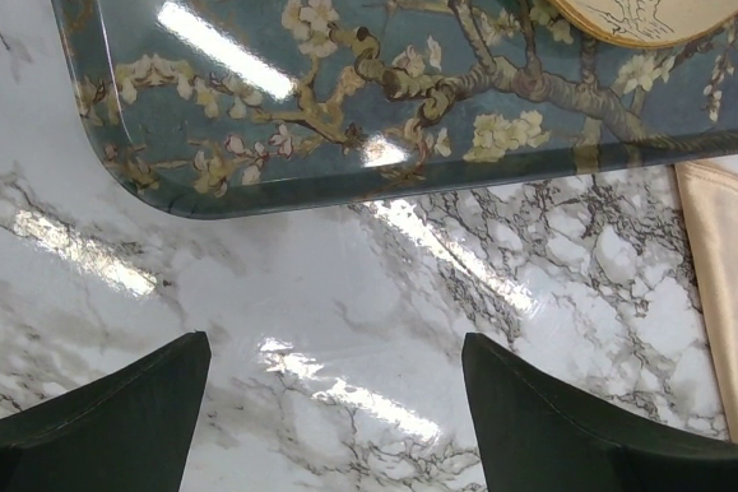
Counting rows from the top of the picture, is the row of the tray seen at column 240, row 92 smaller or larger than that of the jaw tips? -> smaller
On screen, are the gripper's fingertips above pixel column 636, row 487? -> yes
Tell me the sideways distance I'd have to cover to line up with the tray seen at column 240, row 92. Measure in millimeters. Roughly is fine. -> left by 42
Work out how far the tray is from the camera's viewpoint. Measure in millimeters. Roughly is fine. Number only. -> 209
